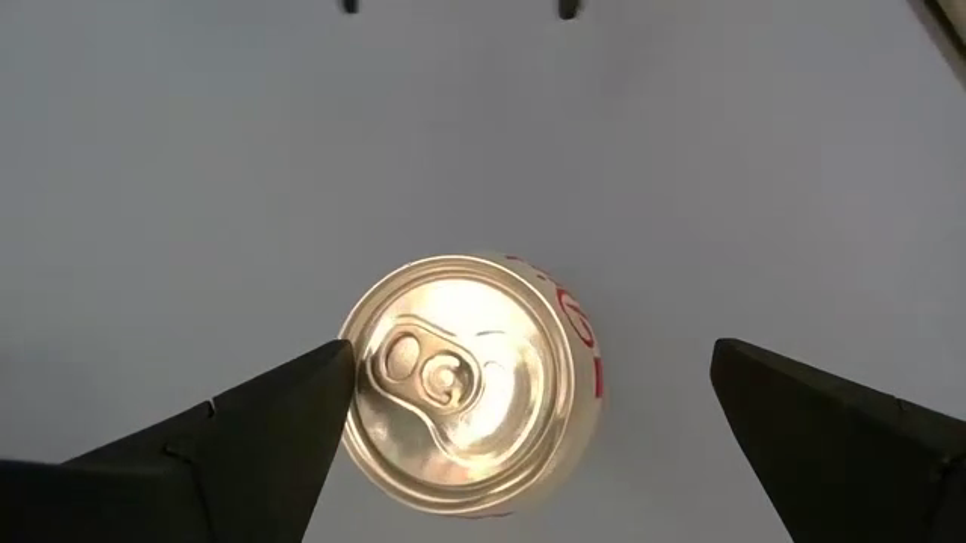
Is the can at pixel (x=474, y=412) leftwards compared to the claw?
Yes.

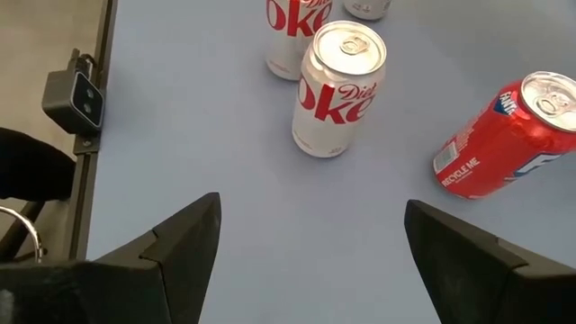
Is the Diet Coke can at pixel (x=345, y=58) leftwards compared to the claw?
No.

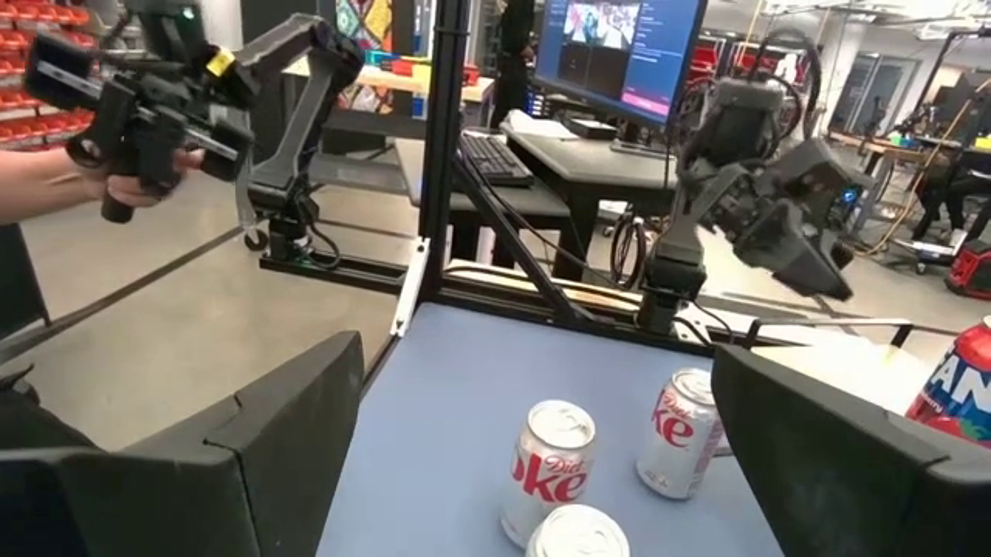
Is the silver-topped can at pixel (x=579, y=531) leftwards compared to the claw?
No.

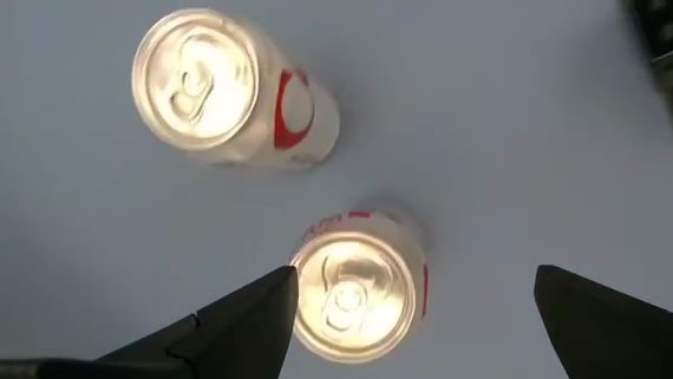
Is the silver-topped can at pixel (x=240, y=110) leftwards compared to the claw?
Yes.

